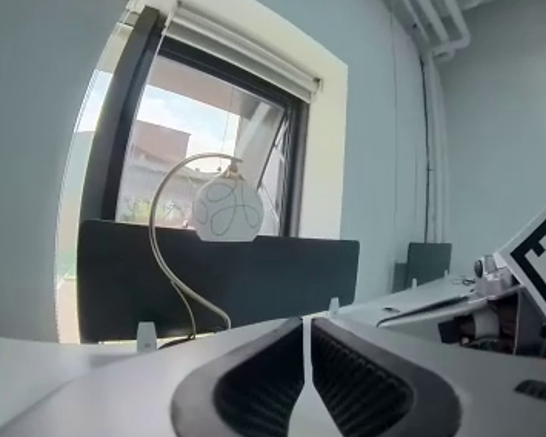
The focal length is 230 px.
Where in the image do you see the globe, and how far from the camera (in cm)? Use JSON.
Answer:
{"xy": [225, 210], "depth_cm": 37.0}

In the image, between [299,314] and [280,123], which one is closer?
[299,314]

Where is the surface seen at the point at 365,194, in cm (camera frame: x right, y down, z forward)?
(40.2, -10.4, 95.5)

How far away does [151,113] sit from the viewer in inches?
30.41

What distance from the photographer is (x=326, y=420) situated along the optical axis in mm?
273

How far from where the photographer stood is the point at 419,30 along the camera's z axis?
1.386 m

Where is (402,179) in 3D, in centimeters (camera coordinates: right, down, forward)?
(76.0, -23.0, 122.2)

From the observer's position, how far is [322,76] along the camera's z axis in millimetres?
977

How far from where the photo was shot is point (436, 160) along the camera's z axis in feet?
4.849

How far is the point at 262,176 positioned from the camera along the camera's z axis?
1161 millimetres

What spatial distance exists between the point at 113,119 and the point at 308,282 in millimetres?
761

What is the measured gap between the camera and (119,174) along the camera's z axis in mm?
647

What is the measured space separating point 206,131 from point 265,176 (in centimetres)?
36.8

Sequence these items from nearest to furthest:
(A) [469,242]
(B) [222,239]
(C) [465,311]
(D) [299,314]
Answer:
1. (C) [465,311]
2. (B) [222,239]
3. (D) [299,314]
4. (A) [469,242]

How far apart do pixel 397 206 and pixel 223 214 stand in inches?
44.03

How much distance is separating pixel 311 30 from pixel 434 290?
4.529 feet

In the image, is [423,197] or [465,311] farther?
[423,197]

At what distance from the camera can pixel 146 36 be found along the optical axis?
627mm
